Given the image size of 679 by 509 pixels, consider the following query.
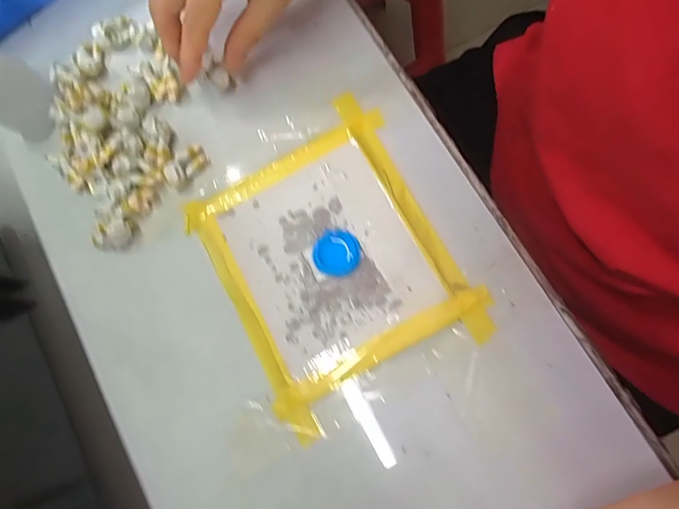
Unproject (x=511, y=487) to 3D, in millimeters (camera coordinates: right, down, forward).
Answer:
(94, 128, 262)

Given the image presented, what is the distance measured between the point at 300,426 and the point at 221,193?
0.529ft

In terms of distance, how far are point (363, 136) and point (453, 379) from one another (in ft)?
0.542

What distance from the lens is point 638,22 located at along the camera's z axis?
9.24 inches

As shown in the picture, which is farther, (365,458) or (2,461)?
(2,461)

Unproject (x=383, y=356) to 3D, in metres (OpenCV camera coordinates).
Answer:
(0.027, 0.062, 0.288)

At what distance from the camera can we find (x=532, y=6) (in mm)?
1130

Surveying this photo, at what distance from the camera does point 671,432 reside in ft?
1.397

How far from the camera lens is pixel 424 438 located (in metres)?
0.278

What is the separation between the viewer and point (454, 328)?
0.942 ft

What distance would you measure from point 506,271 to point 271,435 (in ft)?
0.569

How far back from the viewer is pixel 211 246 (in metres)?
0.319

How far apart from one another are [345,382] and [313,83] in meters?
0.204

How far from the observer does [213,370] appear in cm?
30.2

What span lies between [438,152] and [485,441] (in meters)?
0.178

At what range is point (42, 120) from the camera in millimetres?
352

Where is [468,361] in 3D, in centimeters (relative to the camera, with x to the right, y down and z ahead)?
(7.6, 6.4, 28.3)

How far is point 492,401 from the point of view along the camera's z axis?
0.277m

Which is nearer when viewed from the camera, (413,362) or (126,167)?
(413,362)

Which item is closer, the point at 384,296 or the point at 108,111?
the point at 384,296

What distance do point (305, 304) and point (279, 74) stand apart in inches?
6.53
